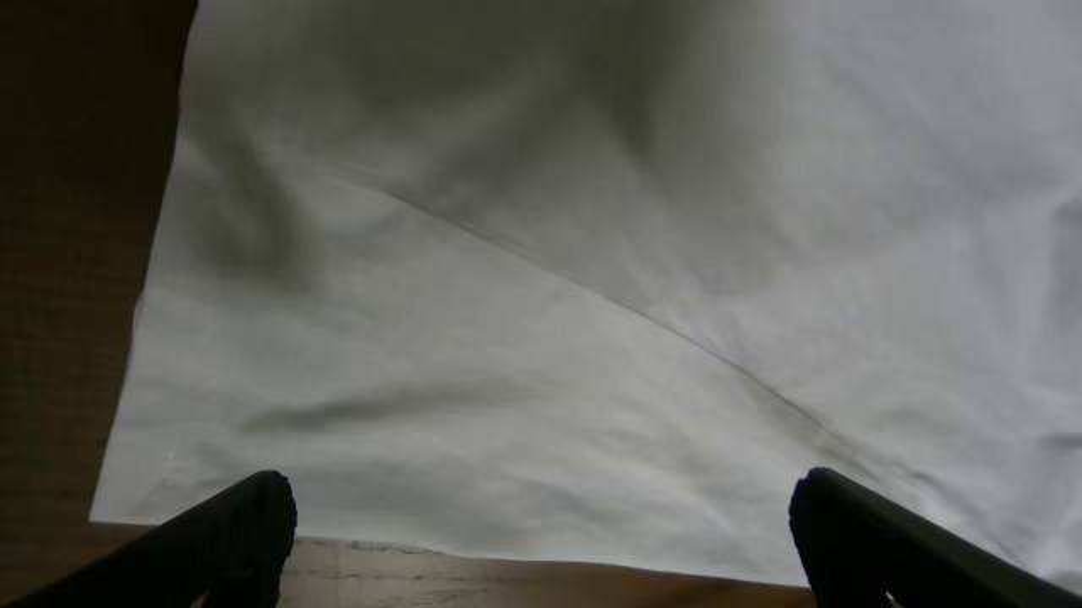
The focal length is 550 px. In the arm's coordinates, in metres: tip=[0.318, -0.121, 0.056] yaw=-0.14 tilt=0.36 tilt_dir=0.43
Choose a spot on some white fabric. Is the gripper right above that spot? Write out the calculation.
White fabric: pixel (614, 255)
Spot straight below the gripper: (471, 367)
Gap right in the picture: about 0.041 m
Gap up in the picture: about 0.030 m
Picture right, in the arm's axes = (cos(yaw), sin(yaw)) = (cos(-0.14), sin(-0.14)) = (0.990, -0.140)
Picture up, in the arm's axes = (-sin(yaw), cos(yaw)) = (0.140, 0.990)
Move = gap right * picture right + gap up * picture up = 0.041 * (0.990, -0.140) + 0.030 * (0.140, 0.990) = (0.045, 0.024) m
New position = tip + move = (0.318, -0.121) + (0.045, 0.024) = (0.363, -0.097) m
Distance to move = sqrt(0.045^2 + 0.024^2) = 0.051 m
Lined up (within 0.02 m)? 0.051 >= 0.02, so no
